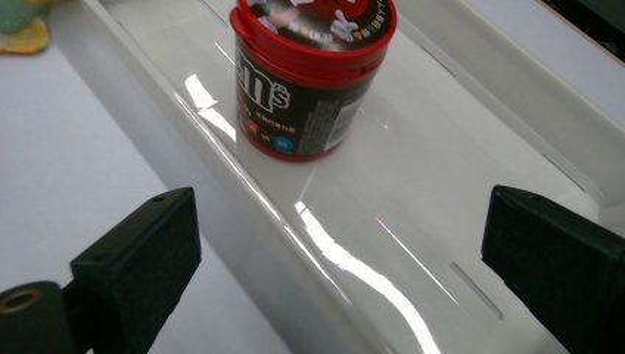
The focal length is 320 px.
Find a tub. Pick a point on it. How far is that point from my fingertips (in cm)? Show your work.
Where the fingertips would meet: pixel (337, 195), depth ≈ 11.2 cm
Tub: pixel (310, 73), depth ≈ 11.6 cm
Ahead = object depth − fingertip depth = 11.6 − 11.2 = 0.4 cm
Right of the fingertips ≈ -0.9 cm
Down from the fingertips ≈ -4.4 cm
Total distance = √(ahead² + right² + down²) = √(0.4² + (-0.9)² + (-4.4)²) = 4.5 cm
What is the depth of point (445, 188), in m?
0.189
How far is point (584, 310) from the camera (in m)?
0.063
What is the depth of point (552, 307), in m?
0.070
